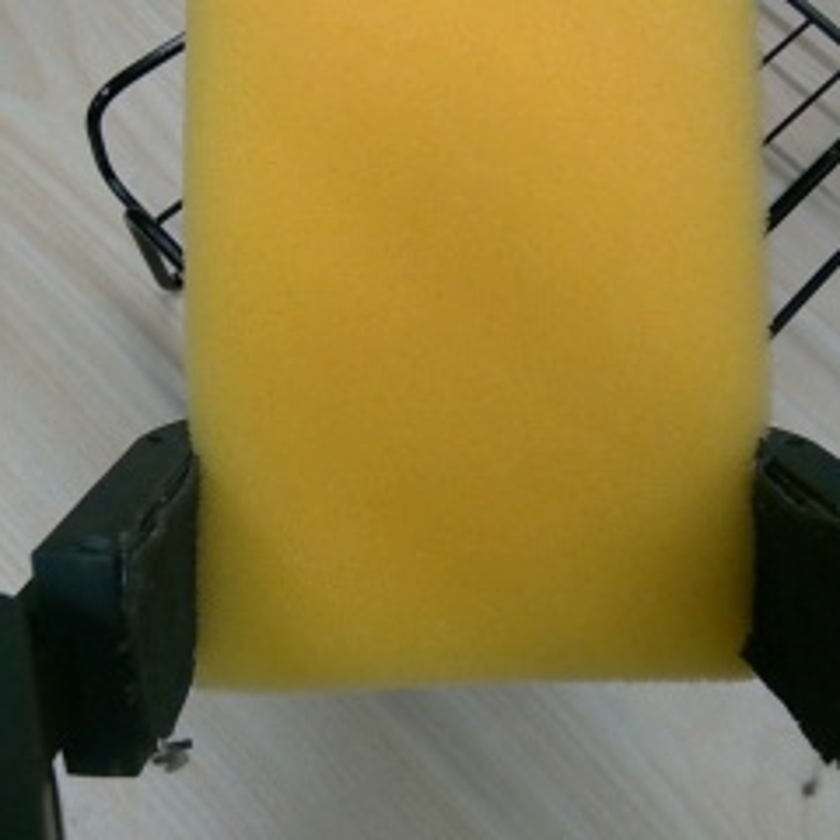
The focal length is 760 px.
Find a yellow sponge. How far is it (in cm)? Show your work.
Location: (477, 337)
Endpoints: (190, 344), (764, 344)
Size in pixels = 764 - 190 = 574 px
Physical size ≈ 6.7 cm
Depth = focal length · physical size / size in pixels = 760 · 6.7 / 574 = 8.9 cm
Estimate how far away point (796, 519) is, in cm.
8.0
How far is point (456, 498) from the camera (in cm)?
8.9
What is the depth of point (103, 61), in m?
0.239
